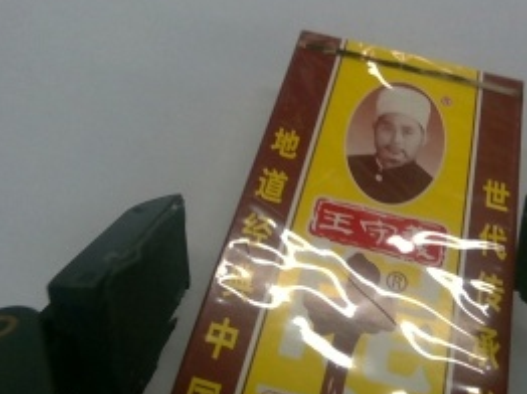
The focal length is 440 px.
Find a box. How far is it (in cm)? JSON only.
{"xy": [350, 338], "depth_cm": 8.2}
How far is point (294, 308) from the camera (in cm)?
8.4
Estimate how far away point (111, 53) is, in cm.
13.7
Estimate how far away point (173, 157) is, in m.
0.123
